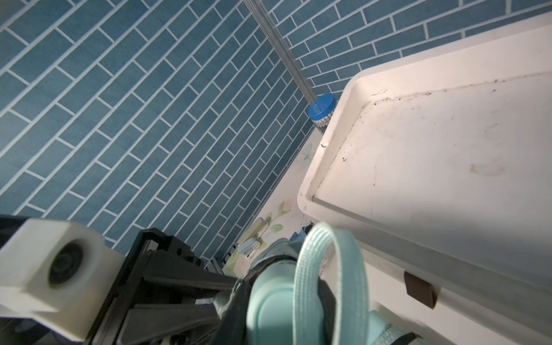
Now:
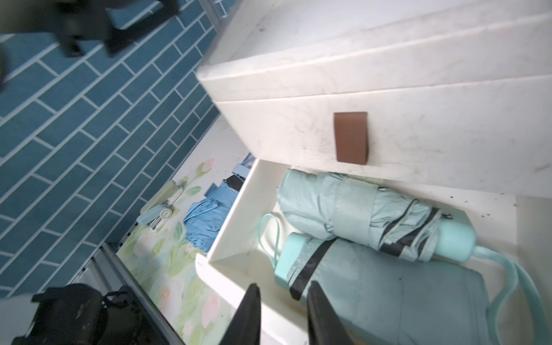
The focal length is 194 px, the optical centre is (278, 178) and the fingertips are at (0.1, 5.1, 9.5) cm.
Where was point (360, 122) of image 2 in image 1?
[427, 287]
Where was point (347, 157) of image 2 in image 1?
[417, 297]
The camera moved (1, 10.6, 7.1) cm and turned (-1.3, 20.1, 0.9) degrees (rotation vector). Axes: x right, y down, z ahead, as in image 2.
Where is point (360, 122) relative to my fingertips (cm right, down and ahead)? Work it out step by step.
In image 1: (427, 287)
Lens distortion: small, but non-square pixels can throw off triangulation
Depth ≈ 11.4 cm
Right of the camera ≈ 4.8 cm
Down from the camera ≈ -3.1 cm
Offset = (right, down, depth) − fingertips = (4.8, -3.1, 11.4) − (0.1, 5.1, 9.5) = (4.7, -8.2, 1.9) cm
Would closing now pinch that exact spot? no
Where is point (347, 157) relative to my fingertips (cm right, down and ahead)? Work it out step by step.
In image 1: (417, 297)
Lens distortion: small, but non-square pixels can throw off triangulation
Depth ≈ 13.5 cm
Right of the camera = (x − centre x) × depth ÷ focal length = (347 − 278) × 13.5 ÷ 194 = 4.8 cm
Down from the camera = (y − centre y) × depth ÷ focal length = (157 − 178) × 13.5 ÷ 194 = -1.5 cm
Offset = (right, down, depth) − fingertips = (4.8, -1.5, 13.5) − (0.1, 5.1, 9.5) = (4.7, -6.6, 4.0) cm
Would closing now pinch that exact spot? no
